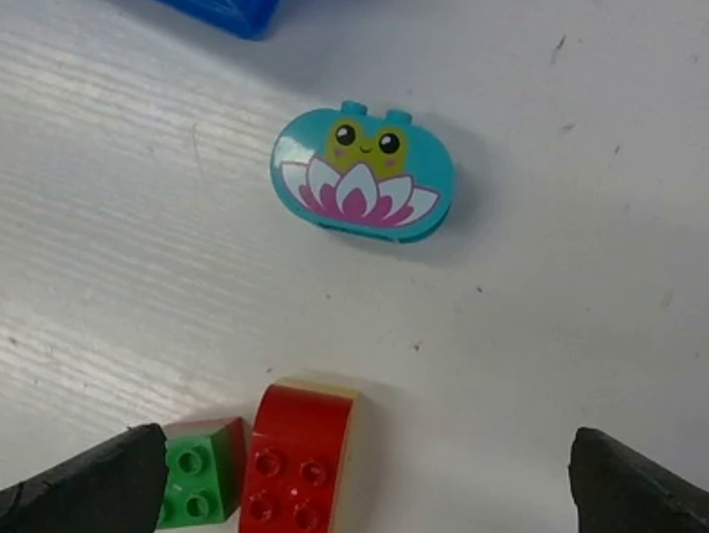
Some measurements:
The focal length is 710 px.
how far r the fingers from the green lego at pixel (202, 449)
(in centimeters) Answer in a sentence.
Right now, the green lego at pixel (202, 449) is 11.3 centimeters from the gripper tips.

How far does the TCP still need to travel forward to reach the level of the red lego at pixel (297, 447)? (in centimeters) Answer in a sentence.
Looking down the gripper's axis, the fingertips are behind the red lego at pixel (297, 447) by 5.0 centimeters.

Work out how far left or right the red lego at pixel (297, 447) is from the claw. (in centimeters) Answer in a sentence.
Measured left/right from the fingertips, the red lego at pixel (297, 447) sits 2.7 centimeters to the left.

